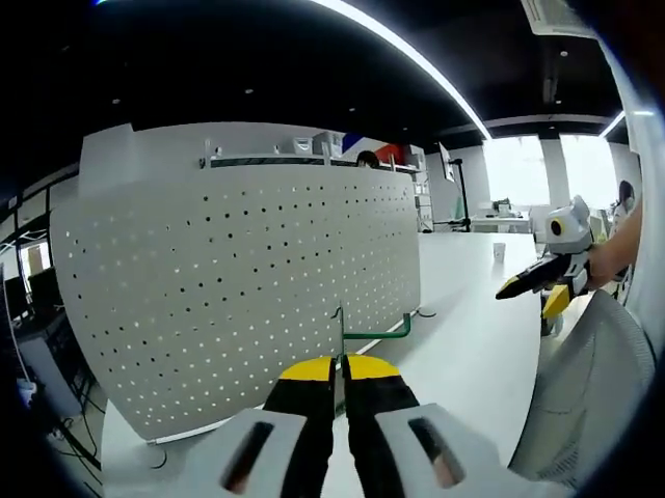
How much distance separates the camera from the white perforated mounting plate seen at (229, 291)? No need to be exact.
About 10 inches.
How much distance separates the camera from the white table seen at (469, 342)? No need to be exact.
About 15 inches.
How much distance separates the camera from point (516, 199)? No need to be exact.
About 153 inches.
How much distance separates the camera from point (326, 302)? No need to be exact.
About 14 inches.
How much distance separates the camera from point (258, 358)? No need to be exact.
About 11 inches.
How much distance separates the camera from point (323, 240)? No need to be exact.
About 14 inches.
whats closer to the camera point (360, 393) or point (483, 355)
Point (360, 393).
